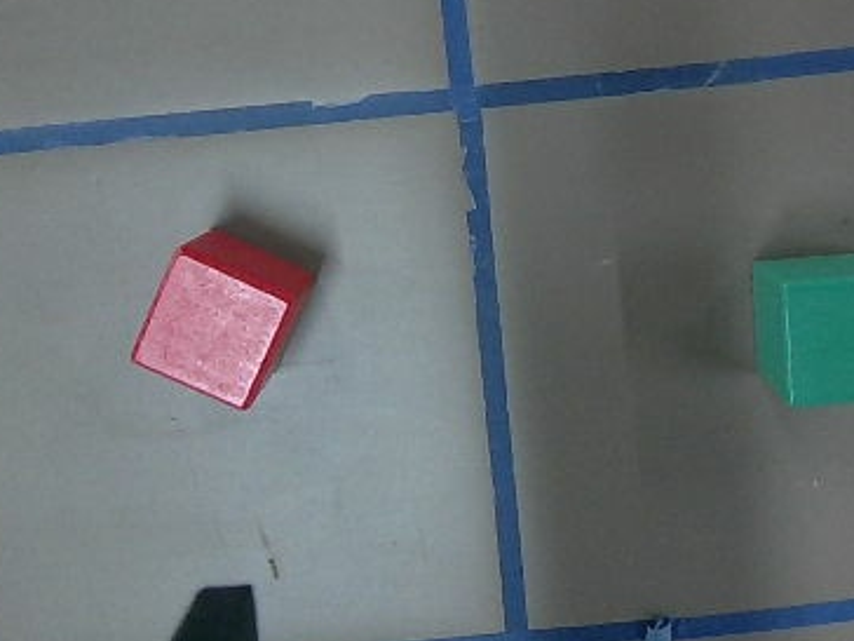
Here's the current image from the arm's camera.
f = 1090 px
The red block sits 0.273 m from the gripper's fingertips.
